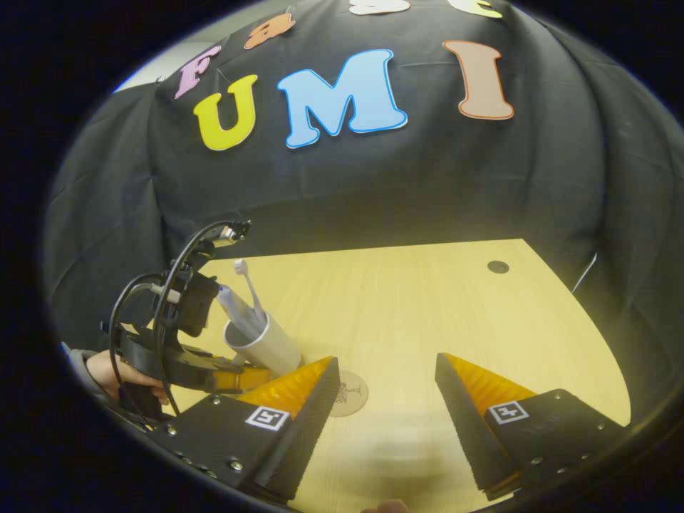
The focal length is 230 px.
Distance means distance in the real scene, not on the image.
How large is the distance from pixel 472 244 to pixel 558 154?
15.57 inches

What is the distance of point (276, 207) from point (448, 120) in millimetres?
589

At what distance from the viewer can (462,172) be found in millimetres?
480

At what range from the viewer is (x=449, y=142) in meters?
0.444

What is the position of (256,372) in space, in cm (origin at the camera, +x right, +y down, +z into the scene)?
(-12.2, 17.1, 25.6)

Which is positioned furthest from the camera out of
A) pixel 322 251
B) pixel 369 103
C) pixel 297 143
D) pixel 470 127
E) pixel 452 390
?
pixel 322 251

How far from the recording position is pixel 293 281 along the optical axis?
588mm

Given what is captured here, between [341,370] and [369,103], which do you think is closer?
[341,370]

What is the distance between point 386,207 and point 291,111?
445mm

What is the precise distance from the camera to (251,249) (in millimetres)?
845

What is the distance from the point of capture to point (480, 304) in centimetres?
36.2

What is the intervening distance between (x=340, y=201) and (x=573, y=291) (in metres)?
0.838

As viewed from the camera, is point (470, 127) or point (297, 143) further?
point (297, 143)

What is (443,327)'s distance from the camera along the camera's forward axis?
34.2cm

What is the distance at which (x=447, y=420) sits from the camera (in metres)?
0.192

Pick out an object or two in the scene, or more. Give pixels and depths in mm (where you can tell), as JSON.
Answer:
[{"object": "cup", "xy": [268, 346], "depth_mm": 268}, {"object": "toothbrush", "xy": [245, 278]}, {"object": "coaster", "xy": [351, 393], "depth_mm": 265}]

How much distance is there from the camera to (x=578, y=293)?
17.29 inches

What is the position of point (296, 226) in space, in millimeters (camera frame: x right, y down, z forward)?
(-154, -110, 744)
